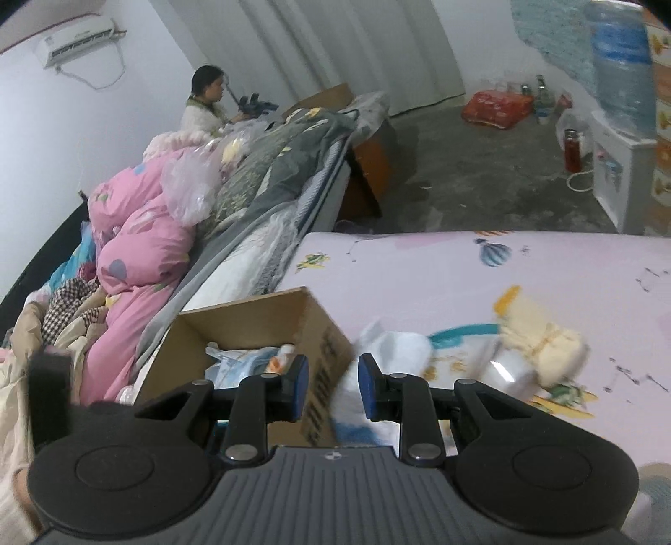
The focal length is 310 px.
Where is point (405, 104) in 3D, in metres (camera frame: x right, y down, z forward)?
(0.569, -1.473, 2.181)

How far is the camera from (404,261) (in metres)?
0.414

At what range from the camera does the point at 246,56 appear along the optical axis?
212.5 centimetres

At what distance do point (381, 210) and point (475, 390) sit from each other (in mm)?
1327

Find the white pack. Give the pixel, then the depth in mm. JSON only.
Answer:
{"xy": [390, 353], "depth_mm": 280}

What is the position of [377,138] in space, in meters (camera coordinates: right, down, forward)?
(0.216, -0.754, 1.463)

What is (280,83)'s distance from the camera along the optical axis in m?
2.293

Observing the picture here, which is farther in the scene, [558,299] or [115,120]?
[115,120]

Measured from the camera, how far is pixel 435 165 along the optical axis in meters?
1.462

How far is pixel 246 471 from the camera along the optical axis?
4.9cm

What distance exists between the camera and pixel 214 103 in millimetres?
1485

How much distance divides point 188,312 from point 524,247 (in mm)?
426

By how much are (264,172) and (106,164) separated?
7.258 ft

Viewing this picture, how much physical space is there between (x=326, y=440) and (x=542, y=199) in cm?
117.7

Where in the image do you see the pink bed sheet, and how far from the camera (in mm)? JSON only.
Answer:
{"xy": [419, 268], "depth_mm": 395}

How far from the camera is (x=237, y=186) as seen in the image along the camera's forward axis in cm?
66.8

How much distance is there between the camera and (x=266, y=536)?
1.34 inches

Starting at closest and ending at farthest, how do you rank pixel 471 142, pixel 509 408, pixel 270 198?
1. pixel 509 408
2. pixel 270 198
3. pixel 471 142

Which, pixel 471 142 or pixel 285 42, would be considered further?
pixel 285 42
